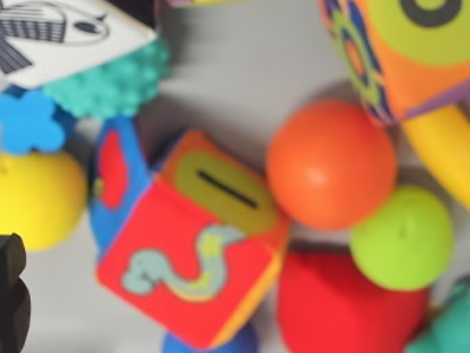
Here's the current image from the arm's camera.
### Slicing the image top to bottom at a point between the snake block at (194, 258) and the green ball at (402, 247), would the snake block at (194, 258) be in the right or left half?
Left

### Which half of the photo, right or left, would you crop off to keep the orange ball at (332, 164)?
Left

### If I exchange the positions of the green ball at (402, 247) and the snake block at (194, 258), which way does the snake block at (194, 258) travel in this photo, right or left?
Right

